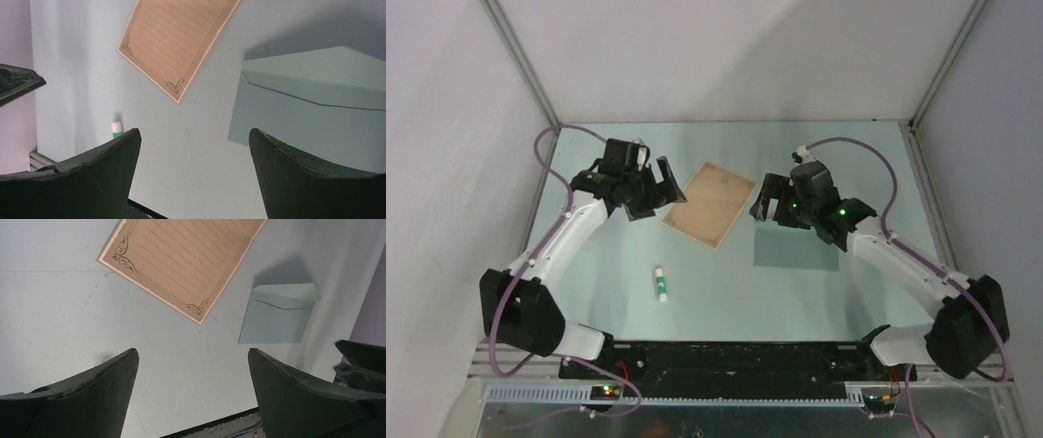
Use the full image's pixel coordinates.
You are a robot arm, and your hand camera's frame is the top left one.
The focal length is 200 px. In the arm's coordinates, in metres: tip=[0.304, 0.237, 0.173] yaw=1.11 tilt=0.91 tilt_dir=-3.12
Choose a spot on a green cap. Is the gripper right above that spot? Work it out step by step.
Green cap: at (116, 129)
Where the gripper would land: (250, 112)
Error right in the picture: about -0.270 m
Error up in the picture: about -0.052 m
Picture right, in the arm's axes = (cos(yaw), sin(yaw)) = (cos(1.11), sin(1.11)) = (0.445, 0.896)
Picture up, in the arm's axes = (-sin(yaw), cos(yaw)) = (-0.896, 0.445)
Move = error right * picture right + error up * picture up = -0.270 * (0.445, 0.896) + (-0.052) * (-0.896, 0.445) = (-0.074, -0.265) m
Goal = tip + move = (0.304, 0.237) + (-0.074, -0.265) = (0.230, -0.028) m
Length of the move = sqrt((-0.074)^2 + (-0.265)^2) = 0.275 m
Lined up (within 0.02 m)? 0.275 >= 0.02, so no
